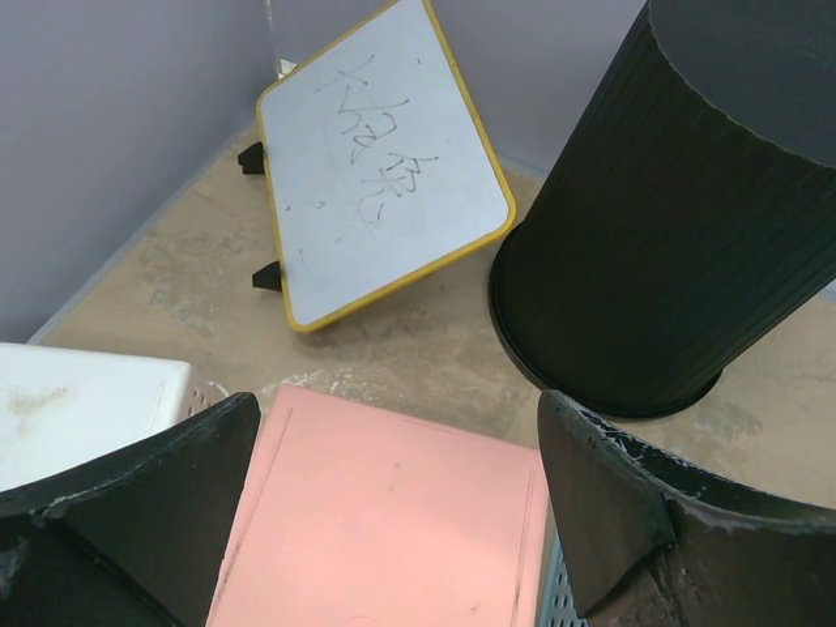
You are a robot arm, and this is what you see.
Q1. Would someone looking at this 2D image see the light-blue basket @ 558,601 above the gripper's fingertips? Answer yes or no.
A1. no

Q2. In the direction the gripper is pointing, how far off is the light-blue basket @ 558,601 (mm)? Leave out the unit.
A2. 9

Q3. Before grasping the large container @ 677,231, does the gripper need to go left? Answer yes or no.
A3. no

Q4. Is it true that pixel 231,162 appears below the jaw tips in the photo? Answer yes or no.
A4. no

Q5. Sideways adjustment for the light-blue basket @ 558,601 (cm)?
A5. right by 10.2

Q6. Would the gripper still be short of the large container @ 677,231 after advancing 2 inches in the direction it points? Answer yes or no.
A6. yes

